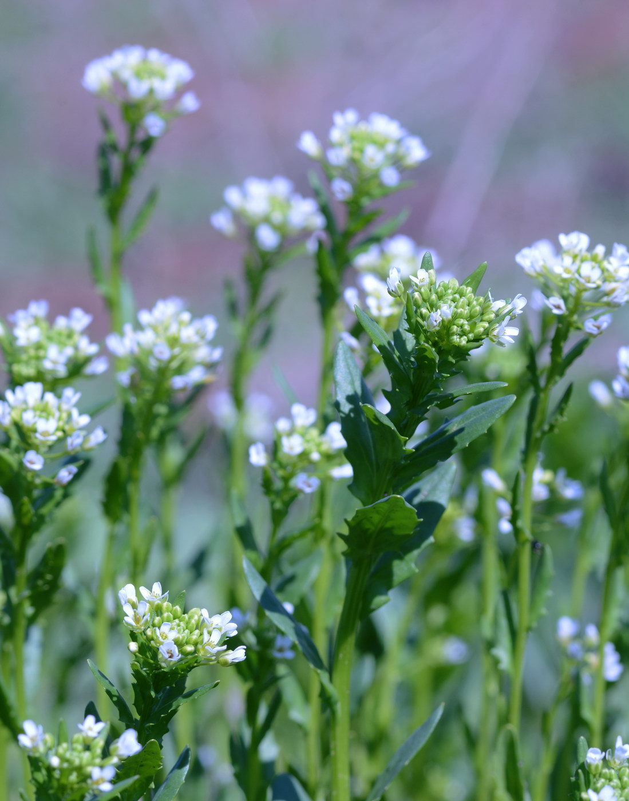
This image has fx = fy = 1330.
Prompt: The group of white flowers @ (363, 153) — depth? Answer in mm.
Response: 292 mm from the camera.

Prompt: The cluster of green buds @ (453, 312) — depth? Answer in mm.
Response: 214 mm from the camera.

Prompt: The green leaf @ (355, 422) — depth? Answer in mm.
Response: 225 mm from the camera.

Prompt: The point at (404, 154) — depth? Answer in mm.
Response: 300 mm from the camera.

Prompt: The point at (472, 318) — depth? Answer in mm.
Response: 217 mm from the camera.

